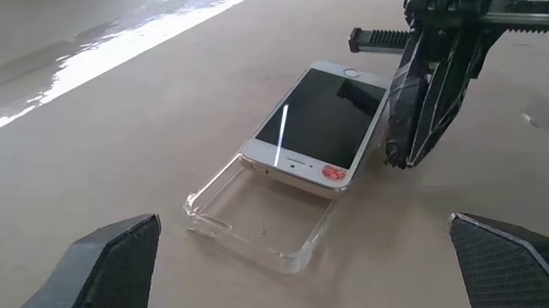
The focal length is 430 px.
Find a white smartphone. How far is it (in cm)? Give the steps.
Pixel: (310, 143)
Edge pixels: (276, 108), (367, 143)
Size in the image = sqrt((367 - 276)^2 + (143 - 108)^2) = 97 px
Actual size: about 5.2 cm
Distance from the camera = focal length * actual size / size in the image = 430 * 5.2 / 97 = 23.1 cm
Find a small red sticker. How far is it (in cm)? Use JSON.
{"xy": [332, 172], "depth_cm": 19.8}
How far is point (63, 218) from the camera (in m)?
0.184
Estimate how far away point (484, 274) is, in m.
0.087
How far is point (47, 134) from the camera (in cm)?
22.4
